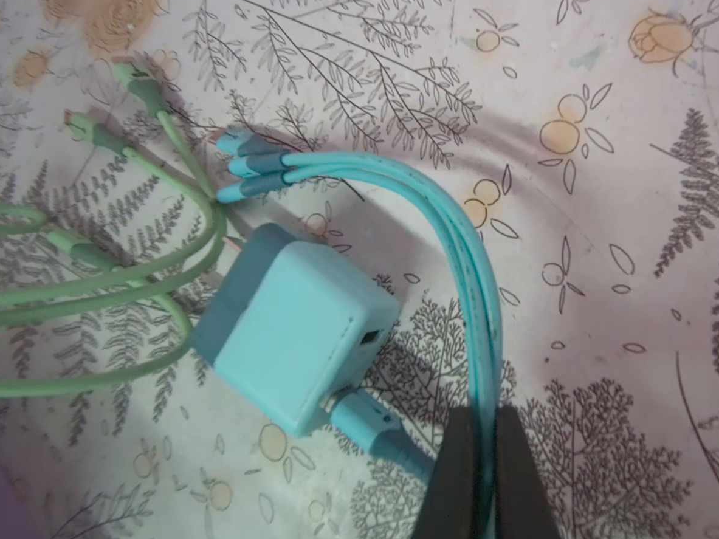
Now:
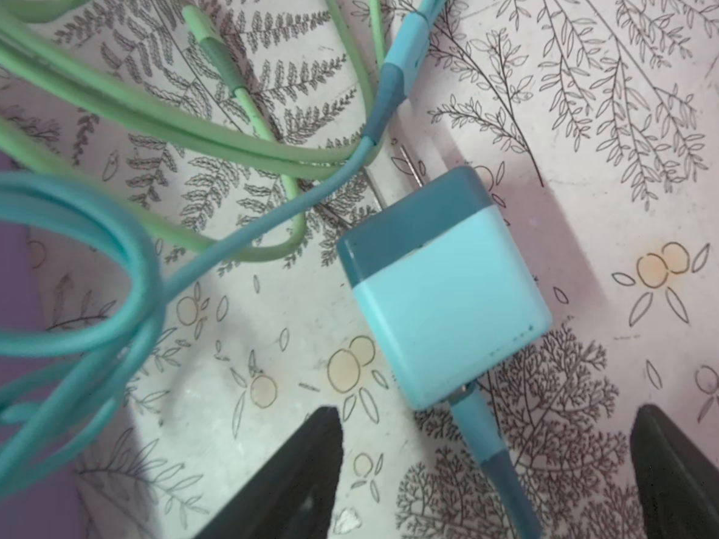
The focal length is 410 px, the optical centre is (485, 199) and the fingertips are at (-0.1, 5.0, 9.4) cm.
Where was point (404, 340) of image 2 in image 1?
[262, 388]
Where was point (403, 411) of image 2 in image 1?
[330, 447]
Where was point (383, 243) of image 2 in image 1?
[220, 321]
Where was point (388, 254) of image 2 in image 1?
[226, 327]
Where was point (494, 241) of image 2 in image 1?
[299, 269]
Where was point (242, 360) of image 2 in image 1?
[196, 480]
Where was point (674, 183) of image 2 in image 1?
[461, 134]
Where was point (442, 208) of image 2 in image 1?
[253, 267]
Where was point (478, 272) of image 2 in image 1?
[294, 300]
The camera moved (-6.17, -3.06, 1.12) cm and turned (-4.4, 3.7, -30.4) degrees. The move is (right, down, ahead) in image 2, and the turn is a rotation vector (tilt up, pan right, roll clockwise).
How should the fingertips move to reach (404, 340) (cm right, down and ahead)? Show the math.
Match in image 1: (262, 388)
Lens distortion: small
With the camera's turn undone = (262, 388) rotated by (4.4, -3.7, 30.4) degrees = (173, 213)
Disparity in x = 173 - 404 = -231 px
Pixels from centre = 173 - 485 = -312 px
Depth = (focal length * move right - pixels from centre * move ahead) / disparity = (410 * (-6.17) - (-312) * 1.12) / (-231) = (-2529.7 - (-349.44)) / (-231) = -2180.26 / (-231) = 9.4 cm
Right of the camera ≈ -1.9 cm
Down from the camera ≈ 3.0 cm
Offset = (right, down, depth) - fingertips = (-1.9, 3.0, 9.4) - (-0.1, 5.0, 9.4) = (-1.8, -2.0, 0.0) cm
Is that point where the fingertips would close? maybe
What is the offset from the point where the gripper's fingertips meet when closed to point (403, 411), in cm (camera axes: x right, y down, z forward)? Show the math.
Match in image 1: (330, 447)
Lens distortion: small
With the camera's turn undone = (330, 447) rotated by (4.4, -3.7, 30.4) degrees = (208, 298)
Disparity in x = 208 - 403 = -195 px
Pixels from centre = 208 - 485 = -277 px
Depth = (focal length * move right - pixels from centre * move ahead) / disparity = (410 * (-6.17) - (-277) * 1.12) / (-195) = (-2529.7 - (-310.24)) / (-195) = -2219.46 / (-195) = 11.4 cm
Right of the camera ≈ -2.3 cm
Down from the camera ≈ 5.5 cm
Offset = (right, down, depth) - fingertips = (-2.3, 5.5, 11.4) - (-0.1, 5.0, 9.4) = (-2.2, 0.5, 2.0) cm
Is that point where the fingertips would close? no
